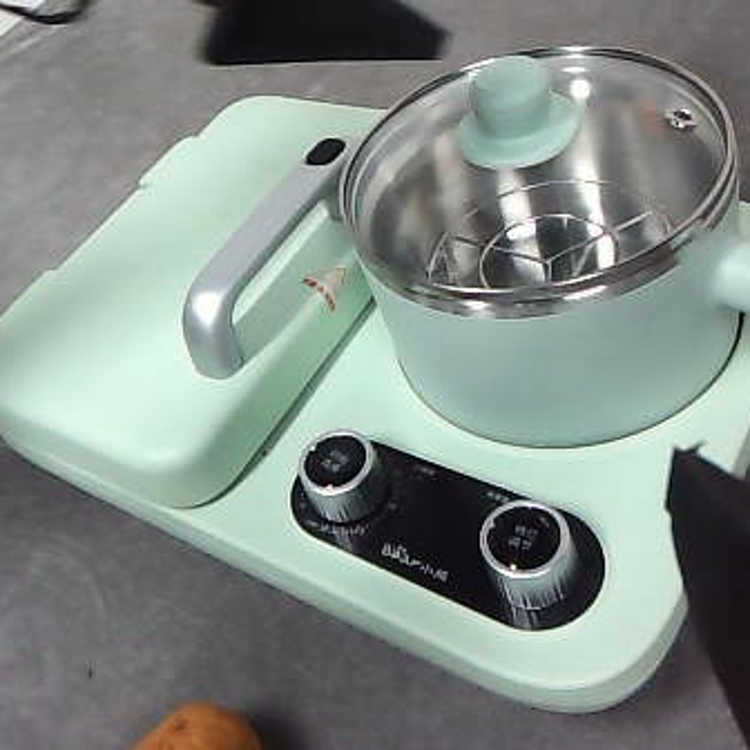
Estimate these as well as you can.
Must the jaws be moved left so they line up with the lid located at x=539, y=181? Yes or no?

no

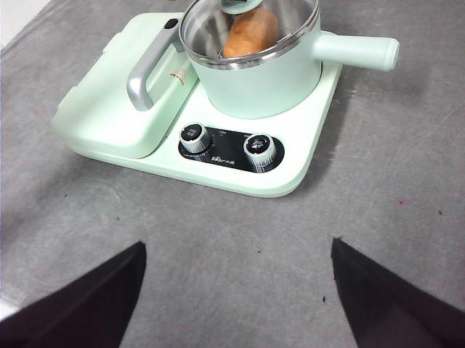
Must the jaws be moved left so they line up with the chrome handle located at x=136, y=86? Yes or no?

yes

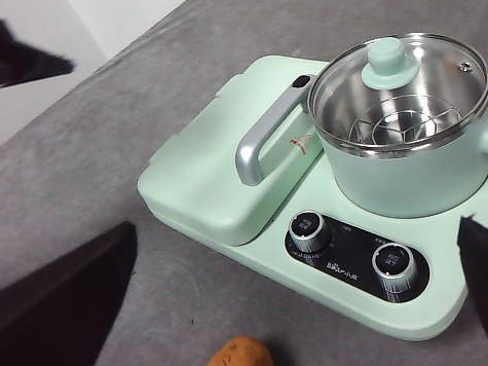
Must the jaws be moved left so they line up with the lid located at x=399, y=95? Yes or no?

no

